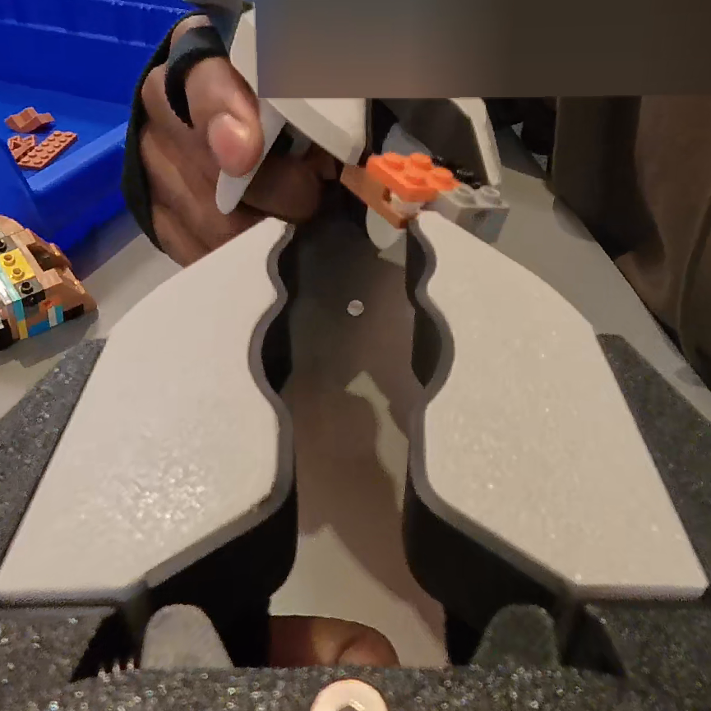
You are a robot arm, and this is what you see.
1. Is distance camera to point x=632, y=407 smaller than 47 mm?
No
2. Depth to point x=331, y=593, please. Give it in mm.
220 mm
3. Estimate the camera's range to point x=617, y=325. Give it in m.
0.318 m
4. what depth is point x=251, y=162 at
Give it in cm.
17.2 cm
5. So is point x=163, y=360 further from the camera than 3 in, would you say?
Yes
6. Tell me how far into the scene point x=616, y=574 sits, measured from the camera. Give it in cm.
6.7 cm
